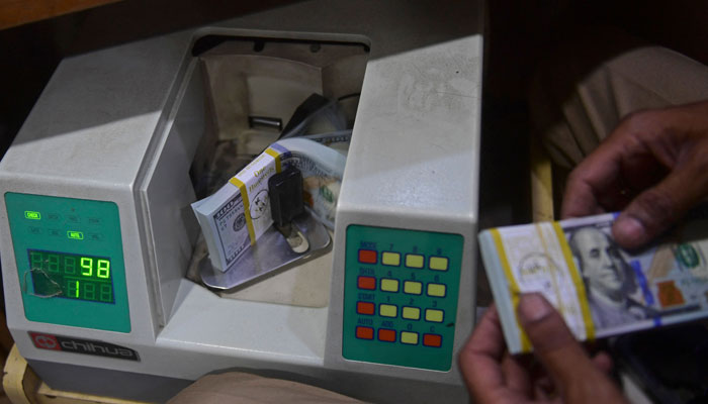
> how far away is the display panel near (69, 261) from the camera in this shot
Somewhere near 0.689 m.
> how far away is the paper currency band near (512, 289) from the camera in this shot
Somewhere near 0.587 m.
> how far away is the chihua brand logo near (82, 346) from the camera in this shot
Somewhere near 0.709 m.
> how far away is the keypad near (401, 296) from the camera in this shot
Somewhere near 0.665 m.
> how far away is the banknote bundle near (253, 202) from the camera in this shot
Somewhere near 0.723 m.
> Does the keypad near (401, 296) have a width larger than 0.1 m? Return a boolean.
false
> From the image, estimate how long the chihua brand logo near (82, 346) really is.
It comes to about 0.076 m.
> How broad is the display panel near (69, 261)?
It's about 0.075 m across.
